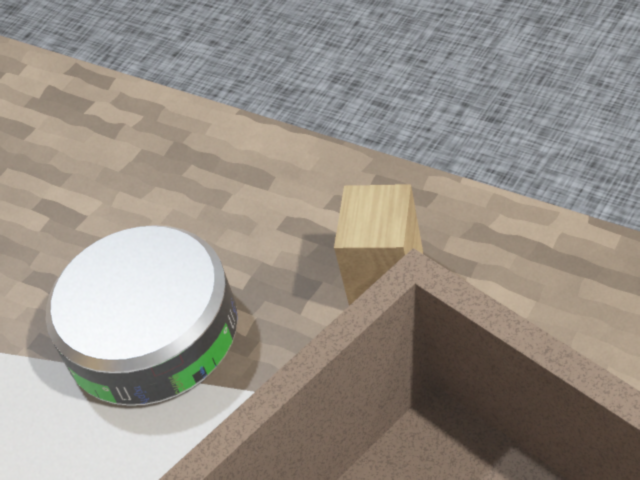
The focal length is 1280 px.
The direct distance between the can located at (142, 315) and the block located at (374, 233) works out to 111 mm.
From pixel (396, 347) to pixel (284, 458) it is 65 mm.
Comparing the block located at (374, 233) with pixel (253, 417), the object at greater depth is the block located at (374, 233).
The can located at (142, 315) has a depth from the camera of 575 mm.
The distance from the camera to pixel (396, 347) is 522 mm.
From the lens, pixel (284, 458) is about 501 mm away.
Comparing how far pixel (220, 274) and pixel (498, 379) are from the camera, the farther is pixel (220, 274).
